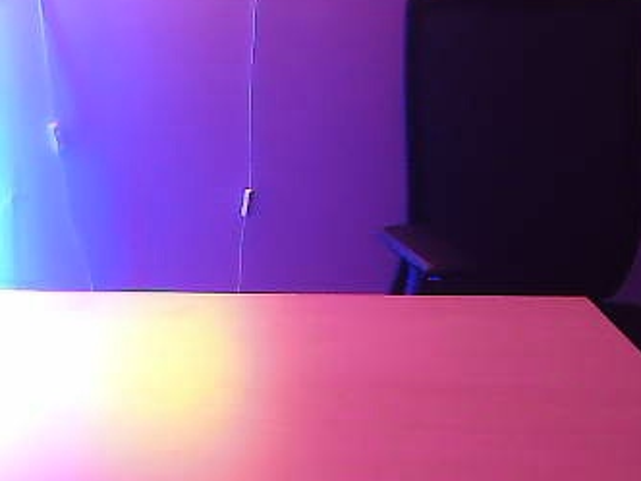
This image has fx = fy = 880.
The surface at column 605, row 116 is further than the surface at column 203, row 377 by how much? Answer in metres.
1.11
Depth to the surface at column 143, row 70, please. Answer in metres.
1.85
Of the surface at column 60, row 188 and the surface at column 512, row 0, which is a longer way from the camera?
surface at column 60, row 188
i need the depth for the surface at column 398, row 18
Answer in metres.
1.87
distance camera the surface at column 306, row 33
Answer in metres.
1.86
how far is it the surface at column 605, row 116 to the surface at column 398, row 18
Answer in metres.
0.45
